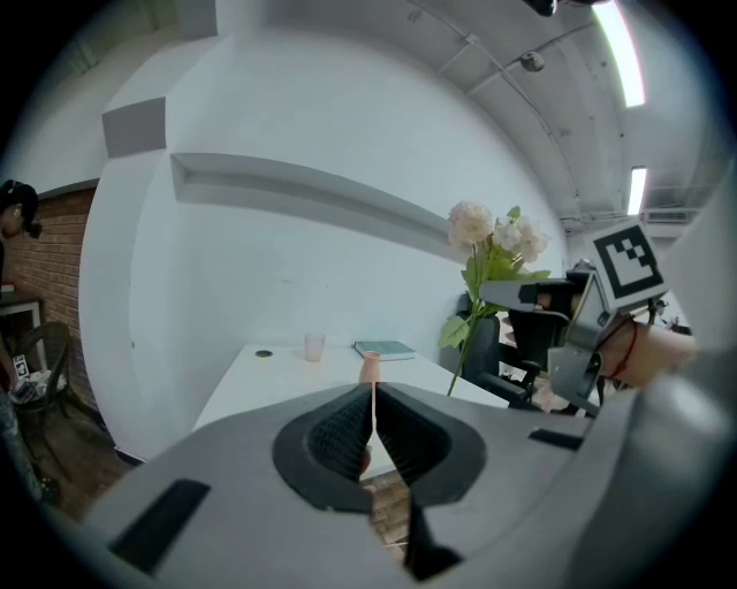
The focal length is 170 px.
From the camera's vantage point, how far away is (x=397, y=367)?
0.680 meters

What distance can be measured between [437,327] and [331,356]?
2.346 feet

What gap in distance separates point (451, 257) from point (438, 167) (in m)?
0.577

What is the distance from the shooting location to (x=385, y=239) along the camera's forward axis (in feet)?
2.918

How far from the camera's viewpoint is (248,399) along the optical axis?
33.0cm

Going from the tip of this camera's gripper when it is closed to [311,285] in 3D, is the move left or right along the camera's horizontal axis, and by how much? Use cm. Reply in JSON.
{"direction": "left", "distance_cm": 27.1}

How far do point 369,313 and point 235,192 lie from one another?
84.5 centimetres

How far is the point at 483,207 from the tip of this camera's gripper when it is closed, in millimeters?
221

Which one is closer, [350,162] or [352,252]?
[350,162]

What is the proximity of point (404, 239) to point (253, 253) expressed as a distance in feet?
2.481

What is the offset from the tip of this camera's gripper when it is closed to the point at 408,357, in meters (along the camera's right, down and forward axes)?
(0.169, 0.243, 0.670)

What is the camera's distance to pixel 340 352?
2.466ft

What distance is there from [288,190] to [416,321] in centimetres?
96.1

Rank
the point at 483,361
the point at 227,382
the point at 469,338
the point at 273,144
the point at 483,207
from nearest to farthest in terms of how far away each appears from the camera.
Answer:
the point at 483,207 → the point at 469,338 → the point at 227,382 → the point at 273,144 → the point at 483,361

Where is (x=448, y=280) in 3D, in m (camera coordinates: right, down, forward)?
(0.523, -0.096, 1.106)

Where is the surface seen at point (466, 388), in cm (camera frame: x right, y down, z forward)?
(34.8, 34.1, 53.6)

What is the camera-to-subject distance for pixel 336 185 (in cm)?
68.0

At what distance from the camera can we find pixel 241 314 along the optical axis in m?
0.628

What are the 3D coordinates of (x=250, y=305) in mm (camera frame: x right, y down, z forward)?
(-503, 47, 643)

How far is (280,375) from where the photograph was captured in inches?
18.67

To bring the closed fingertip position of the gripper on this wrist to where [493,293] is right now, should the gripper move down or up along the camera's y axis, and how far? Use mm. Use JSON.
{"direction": "up", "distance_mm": 54}

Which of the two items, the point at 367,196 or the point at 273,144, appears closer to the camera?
the point at 273,144

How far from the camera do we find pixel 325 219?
754 millimetres

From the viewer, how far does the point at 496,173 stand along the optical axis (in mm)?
1143

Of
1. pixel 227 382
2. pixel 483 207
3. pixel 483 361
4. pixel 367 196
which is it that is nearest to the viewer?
pixel 483 207

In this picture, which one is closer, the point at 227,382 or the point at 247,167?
the point at 227,382

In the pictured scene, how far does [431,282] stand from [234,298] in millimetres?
1036
